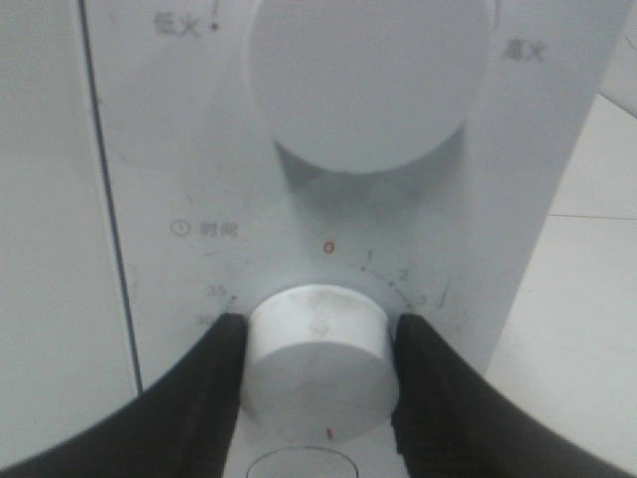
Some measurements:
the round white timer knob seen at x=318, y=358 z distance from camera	10.6 cm.
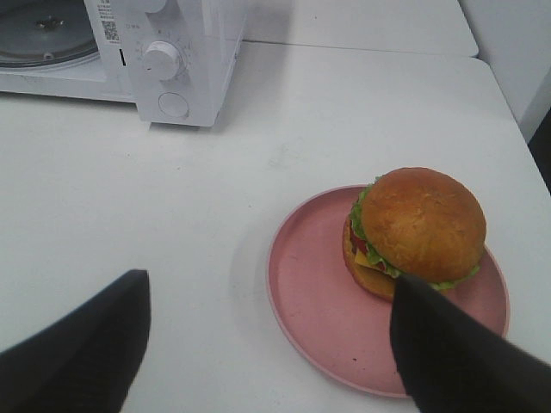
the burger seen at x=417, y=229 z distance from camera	33.0 cm.
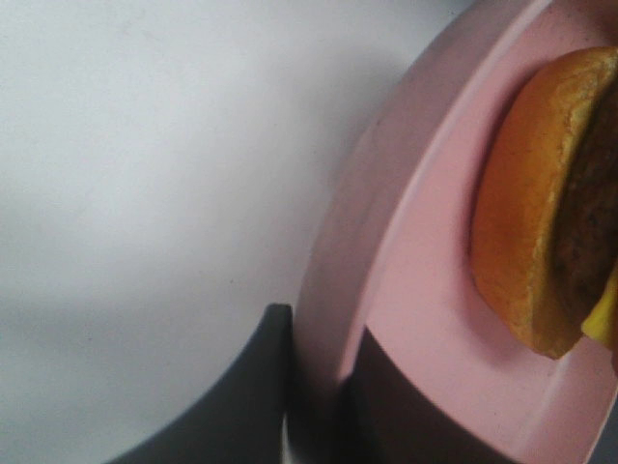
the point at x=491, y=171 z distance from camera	14.8 cm.
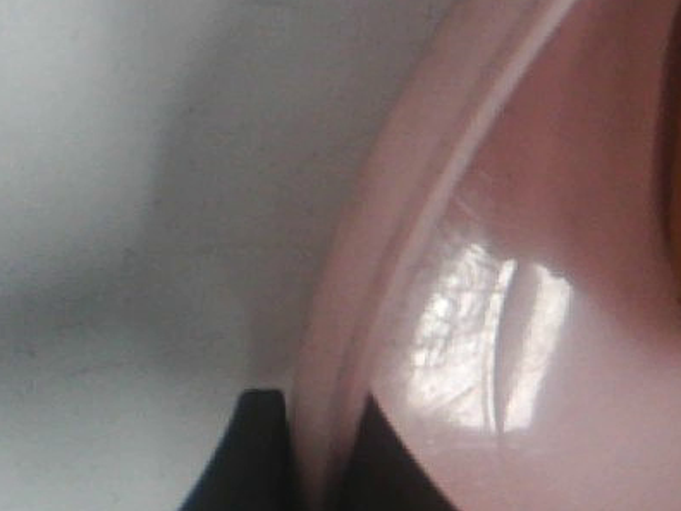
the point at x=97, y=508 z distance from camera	13.7 cm.
